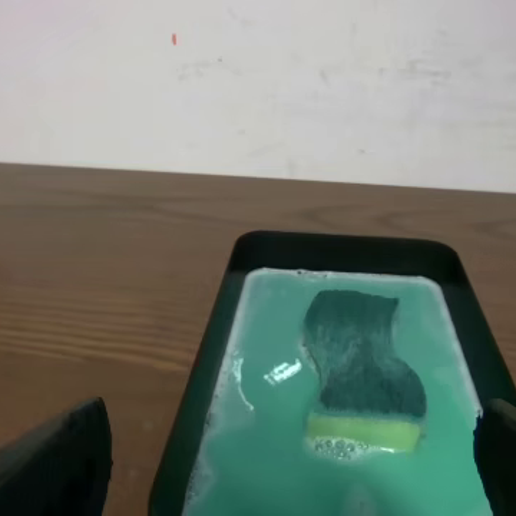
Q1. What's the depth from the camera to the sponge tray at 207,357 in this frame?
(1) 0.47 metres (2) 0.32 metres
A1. (2) 0.32 metres

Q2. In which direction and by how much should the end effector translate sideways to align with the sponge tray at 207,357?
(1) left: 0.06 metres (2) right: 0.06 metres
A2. (1) left: 0.06 metres

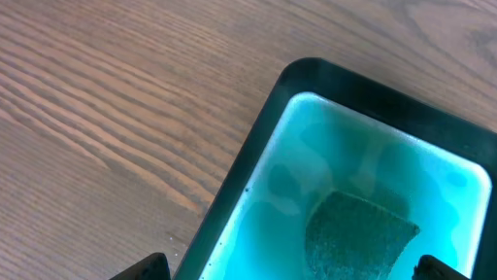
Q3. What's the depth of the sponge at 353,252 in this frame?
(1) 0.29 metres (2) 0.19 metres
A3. (2) 0.19 metres

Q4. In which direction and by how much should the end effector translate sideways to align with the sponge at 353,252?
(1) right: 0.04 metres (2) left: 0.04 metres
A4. (1) right: 0.04 metres

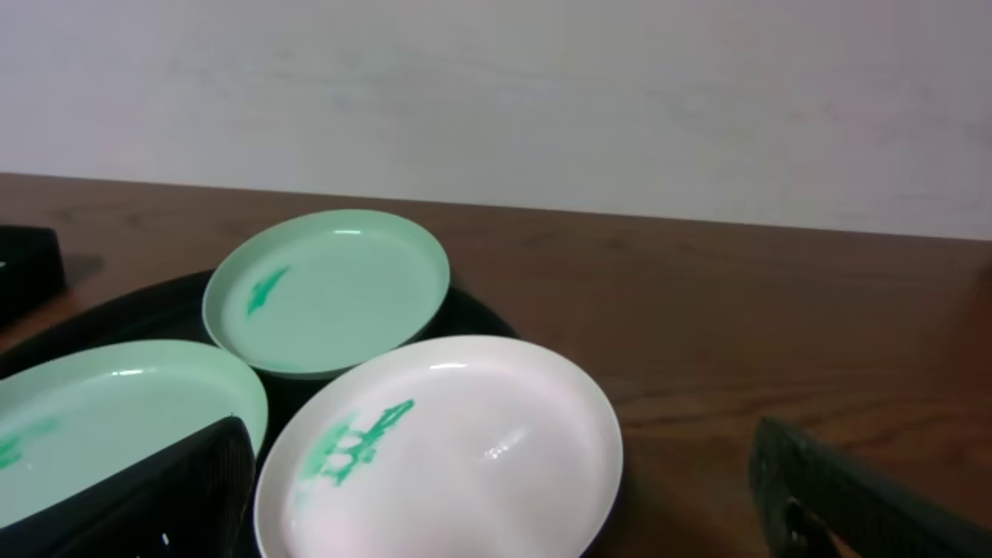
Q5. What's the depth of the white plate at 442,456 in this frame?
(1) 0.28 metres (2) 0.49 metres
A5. (1) 0.28 metres

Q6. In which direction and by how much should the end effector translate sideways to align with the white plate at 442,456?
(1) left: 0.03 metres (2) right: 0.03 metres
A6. (1) left: 0.03 metres

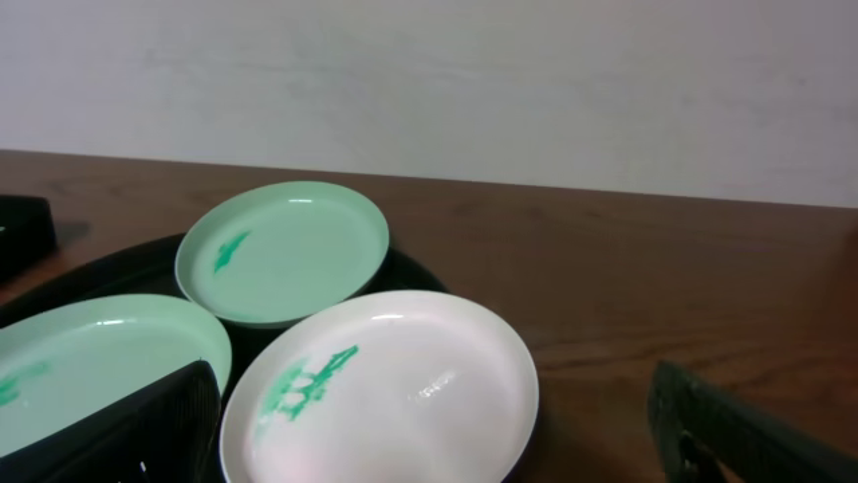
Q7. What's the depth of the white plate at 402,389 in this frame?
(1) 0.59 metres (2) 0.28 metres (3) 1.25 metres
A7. (2) 0.28 metres

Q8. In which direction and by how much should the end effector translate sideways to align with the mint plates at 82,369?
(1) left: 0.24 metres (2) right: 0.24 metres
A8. (1) left: 0.24 metres

